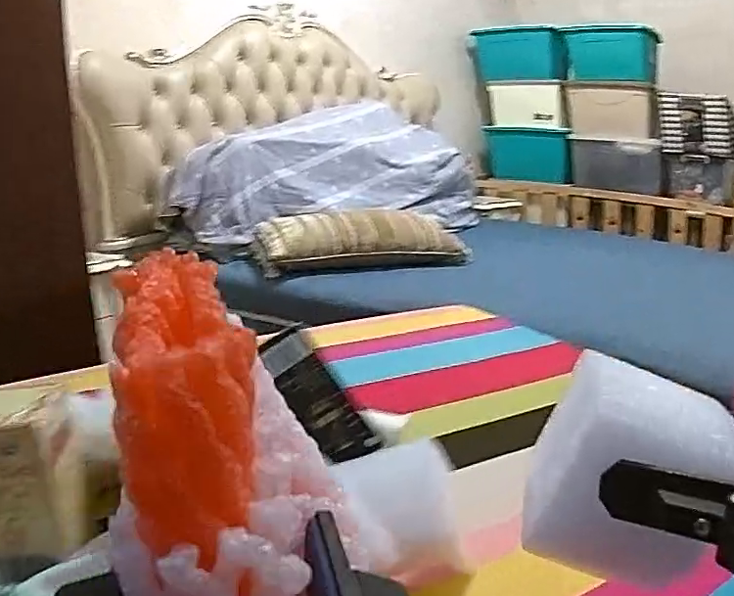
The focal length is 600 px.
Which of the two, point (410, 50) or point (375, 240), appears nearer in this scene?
point (375, 240)

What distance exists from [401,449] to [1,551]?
0.632ft

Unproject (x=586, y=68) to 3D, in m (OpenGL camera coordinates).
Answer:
(1.352, 1.368, -3.266)

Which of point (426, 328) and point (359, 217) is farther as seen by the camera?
point (359, 217)

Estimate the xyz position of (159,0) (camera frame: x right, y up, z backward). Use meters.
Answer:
(-0.768, 1.241, -2.154)

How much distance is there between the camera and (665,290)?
1449mm

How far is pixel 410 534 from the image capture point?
0.789 ft

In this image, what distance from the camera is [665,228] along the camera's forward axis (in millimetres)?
3153

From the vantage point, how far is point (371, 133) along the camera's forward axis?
227.3 centimetres

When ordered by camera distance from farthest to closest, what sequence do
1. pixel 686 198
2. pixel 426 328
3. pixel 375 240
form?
pixel 686 198 → pixel 375 240 → pixel 426 328

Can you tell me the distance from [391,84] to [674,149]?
1.606 metres

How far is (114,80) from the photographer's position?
75.06 inches

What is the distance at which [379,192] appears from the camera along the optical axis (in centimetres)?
215.7

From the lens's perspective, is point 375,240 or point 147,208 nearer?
point 375,240

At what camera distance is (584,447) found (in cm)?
17.7

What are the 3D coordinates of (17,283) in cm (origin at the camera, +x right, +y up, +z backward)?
(-49.2, 3.3, -76.1)

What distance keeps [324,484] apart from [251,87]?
2.464 metres

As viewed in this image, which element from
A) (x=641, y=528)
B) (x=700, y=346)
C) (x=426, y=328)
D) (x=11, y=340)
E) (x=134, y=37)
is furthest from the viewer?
(x=134, y=37)

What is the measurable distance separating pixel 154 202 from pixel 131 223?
0.112 m

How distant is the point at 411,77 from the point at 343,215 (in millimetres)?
1852

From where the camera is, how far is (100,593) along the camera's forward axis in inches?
3.21

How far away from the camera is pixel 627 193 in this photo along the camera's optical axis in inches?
128.83

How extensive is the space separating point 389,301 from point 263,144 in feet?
2.924
